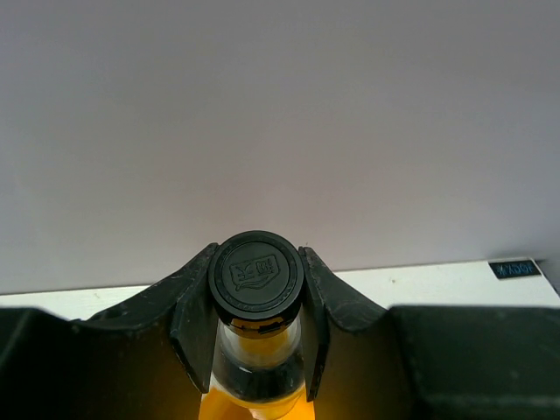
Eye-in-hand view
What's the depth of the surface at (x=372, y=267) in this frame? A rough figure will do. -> The camera is separated from the surface at (x=372, y=267) by 0.52 metres.
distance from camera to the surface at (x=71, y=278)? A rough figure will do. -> The surface at (x=71, y=278) is at a depth of 0.37 metres.
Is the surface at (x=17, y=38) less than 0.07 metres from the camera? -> no
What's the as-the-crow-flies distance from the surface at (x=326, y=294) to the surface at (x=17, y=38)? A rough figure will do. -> The surface at (x=17, y=38) lies at a distance from the surface at (x=326, y=294) of about 0.20 metres.
